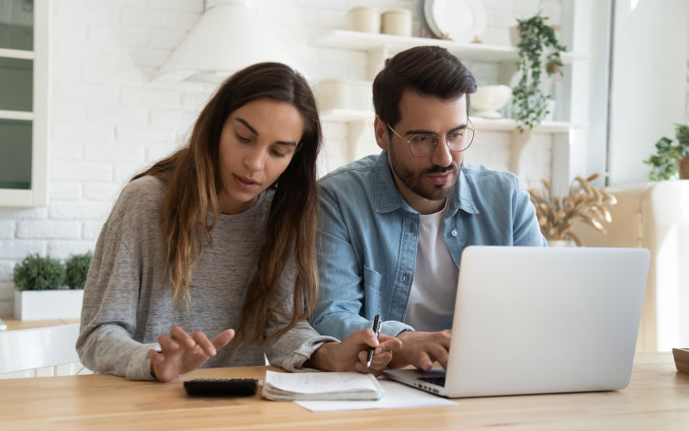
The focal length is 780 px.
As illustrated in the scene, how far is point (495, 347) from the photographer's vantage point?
3.76 ft

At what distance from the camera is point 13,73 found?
9.36 feet

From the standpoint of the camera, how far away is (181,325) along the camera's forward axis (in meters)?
1.54

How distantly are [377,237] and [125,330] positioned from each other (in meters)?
0.62

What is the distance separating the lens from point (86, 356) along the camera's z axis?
4.42 feet

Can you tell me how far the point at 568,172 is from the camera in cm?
379

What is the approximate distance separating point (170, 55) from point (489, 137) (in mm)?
1527

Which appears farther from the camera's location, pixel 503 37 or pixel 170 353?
pixel 503 37

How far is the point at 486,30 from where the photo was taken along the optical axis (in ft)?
12.2

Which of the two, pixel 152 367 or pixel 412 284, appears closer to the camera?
pixel 152 367

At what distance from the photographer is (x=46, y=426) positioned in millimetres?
918

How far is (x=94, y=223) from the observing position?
10.3 feet

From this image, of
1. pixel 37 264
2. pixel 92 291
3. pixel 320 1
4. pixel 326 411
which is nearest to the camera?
pixel 326 411

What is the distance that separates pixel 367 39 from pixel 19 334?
2199 mm

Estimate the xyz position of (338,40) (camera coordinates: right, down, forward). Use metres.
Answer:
(-0.03, -0.75, 3.35)

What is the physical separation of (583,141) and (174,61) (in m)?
2.05

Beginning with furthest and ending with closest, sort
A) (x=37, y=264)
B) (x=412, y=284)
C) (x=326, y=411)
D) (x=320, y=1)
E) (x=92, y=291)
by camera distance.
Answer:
(x=320, y=1) > (x=37, y=264) > (x=412, y=284) > (x=92, y=291) > (x=326, y=411)

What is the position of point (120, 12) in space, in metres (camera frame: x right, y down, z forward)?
(-0.90, -0.82, 3.16)

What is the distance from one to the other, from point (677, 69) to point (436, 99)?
2.59 meters

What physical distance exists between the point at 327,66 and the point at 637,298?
2.42 metres

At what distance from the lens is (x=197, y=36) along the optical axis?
2.92m

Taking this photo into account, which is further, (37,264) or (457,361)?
(37,264)

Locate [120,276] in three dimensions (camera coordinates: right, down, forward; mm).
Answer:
(-394, 107, 1382)
